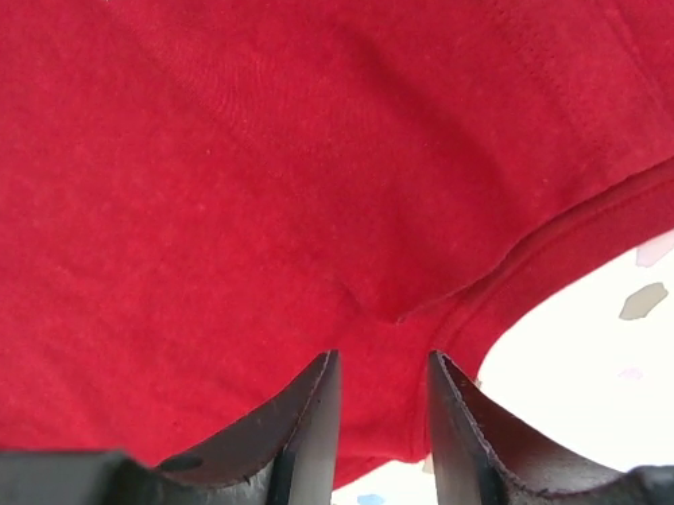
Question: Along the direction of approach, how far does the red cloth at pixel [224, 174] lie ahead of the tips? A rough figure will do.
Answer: 80mm

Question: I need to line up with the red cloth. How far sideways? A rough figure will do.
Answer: left: 60mm

